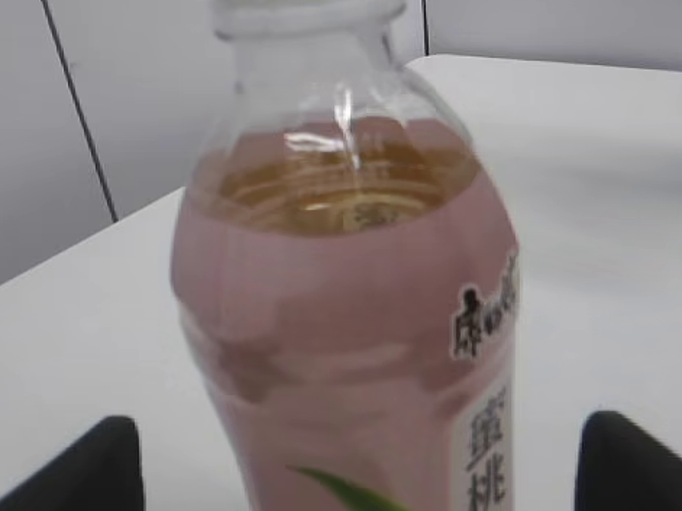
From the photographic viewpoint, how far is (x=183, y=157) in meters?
0.625

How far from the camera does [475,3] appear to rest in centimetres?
76.6

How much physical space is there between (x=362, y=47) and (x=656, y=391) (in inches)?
20.44

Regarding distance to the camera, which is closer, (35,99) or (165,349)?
(165,349)

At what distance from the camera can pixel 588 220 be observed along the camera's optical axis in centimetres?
43.3

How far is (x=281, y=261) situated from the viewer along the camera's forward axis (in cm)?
10.4

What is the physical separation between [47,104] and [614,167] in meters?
0.407

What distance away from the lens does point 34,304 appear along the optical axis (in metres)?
0.430

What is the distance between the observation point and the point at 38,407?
0.346 meters

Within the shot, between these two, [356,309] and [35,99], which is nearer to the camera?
[356,309]

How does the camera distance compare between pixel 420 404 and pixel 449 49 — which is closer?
pixel 420 404

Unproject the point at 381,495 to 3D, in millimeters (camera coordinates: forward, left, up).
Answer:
(122, -7, -41)

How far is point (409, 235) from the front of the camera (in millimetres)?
103

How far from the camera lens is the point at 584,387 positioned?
312 mm

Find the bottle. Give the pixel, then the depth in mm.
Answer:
(343,366), 107 mm

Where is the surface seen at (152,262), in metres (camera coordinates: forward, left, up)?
(0.458, 0.121, -0.005)

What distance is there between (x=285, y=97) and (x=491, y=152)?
0.238m

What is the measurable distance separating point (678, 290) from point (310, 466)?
0.301 metres
